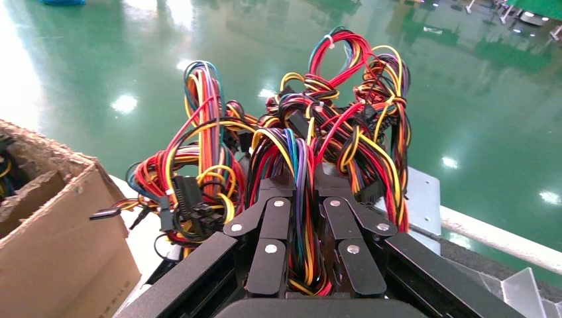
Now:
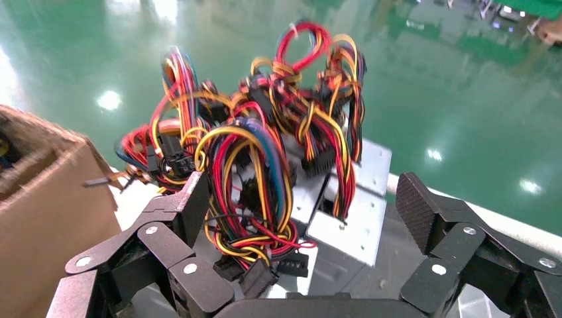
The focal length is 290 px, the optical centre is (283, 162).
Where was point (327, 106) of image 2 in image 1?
[371, 130]
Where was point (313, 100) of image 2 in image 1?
[357, 122]
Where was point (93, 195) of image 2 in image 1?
[101, 224]
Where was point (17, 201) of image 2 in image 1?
[12, 237]
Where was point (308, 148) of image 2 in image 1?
[353, 181]
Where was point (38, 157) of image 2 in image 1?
[41, 179]
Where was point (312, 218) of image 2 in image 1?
hidden
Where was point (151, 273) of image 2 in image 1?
on the gripper
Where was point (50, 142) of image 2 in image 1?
[55, 162]
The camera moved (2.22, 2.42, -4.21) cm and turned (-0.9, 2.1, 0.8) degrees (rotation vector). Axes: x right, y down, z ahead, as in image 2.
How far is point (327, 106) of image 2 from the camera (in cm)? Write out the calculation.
Same point in image 1: (371, 130)
Lens distortion: small
With the camera's turn undone = (371, 130) rotated by (0.9, -2.1, -0.8) degrees = (359, 125)
Shift in x = 359 - 327 = 32 px
Pixels from centre = 359 - 283 = 76 px
Depth = (focal length · move right - pixels from centre · move ahead) / shift = (290 · 2.22 - 76 · (-4.21)) / 32 = (643.8 - (-319.96)) / 32 = 963.76 / 32 = 30.1 cm
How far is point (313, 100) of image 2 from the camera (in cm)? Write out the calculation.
Same point in image 1: (357, 122)
Lens distortion: small
With the camera's turn undone = (357, 122) rotated by (0.9, -2.1, -0.8) degrees = (345, 117)
Shift in x = 345 - 313 = 32 px
Pixels from centre = 345 - 283 = 62 px
Depth = (focal length · move right - pixels from centre · move ahead) / shift = (290 · 2.22 - 62 · (-4.21)) / 32 = (643.8 - (-261.02)) / 32 = 904.82 / 32 = 28.3 cm
